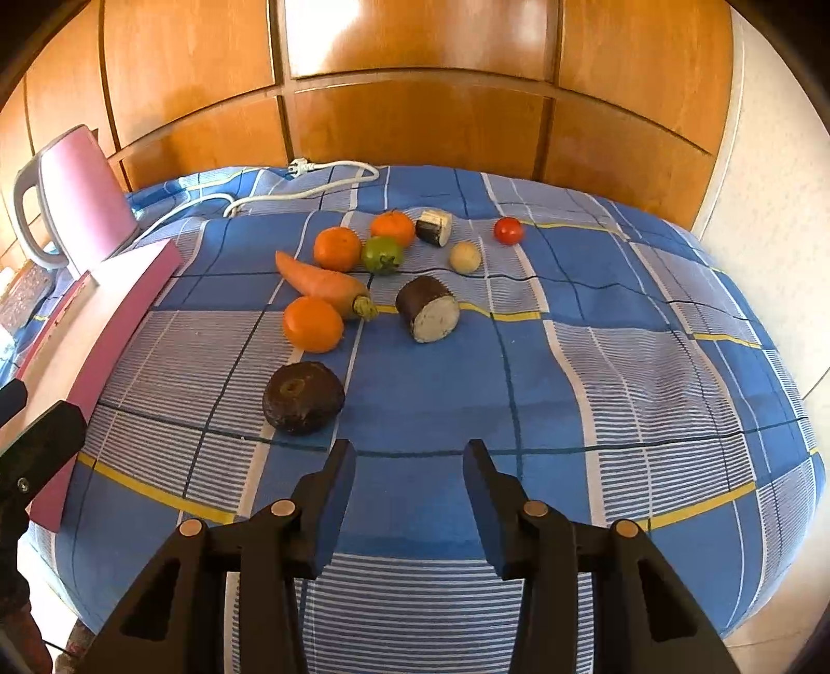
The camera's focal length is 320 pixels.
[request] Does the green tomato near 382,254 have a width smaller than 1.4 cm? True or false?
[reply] false
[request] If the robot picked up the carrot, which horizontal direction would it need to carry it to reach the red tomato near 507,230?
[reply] right
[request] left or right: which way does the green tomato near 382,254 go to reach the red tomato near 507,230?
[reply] right
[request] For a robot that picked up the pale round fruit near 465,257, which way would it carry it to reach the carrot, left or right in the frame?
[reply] left
